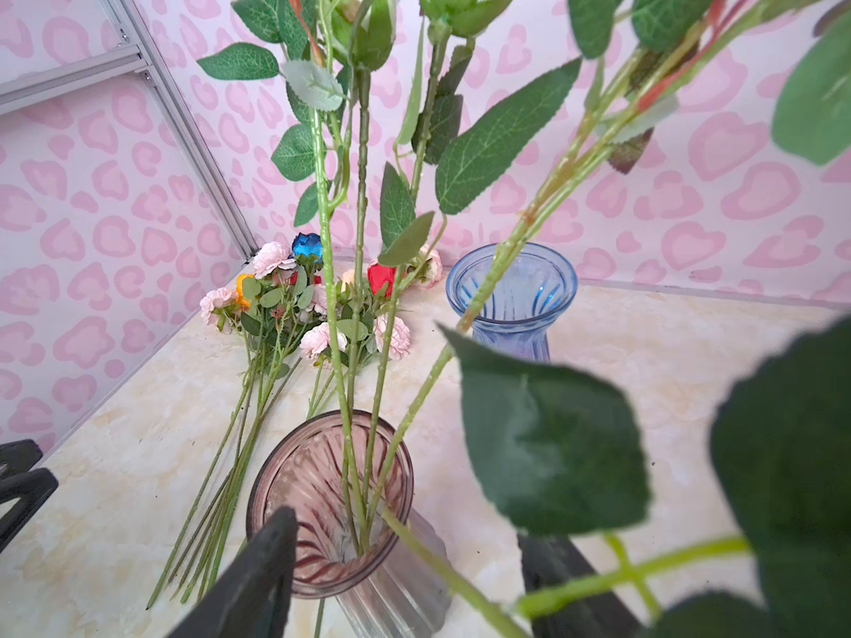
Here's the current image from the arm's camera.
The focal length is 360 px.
1. Are my finger tips less than 120 mm off from the smoky pink vase near (392, 594)?
No.
2. I want to know the distance between the gripper fingertips and the pale green stem near (551, 599).
39 mm.
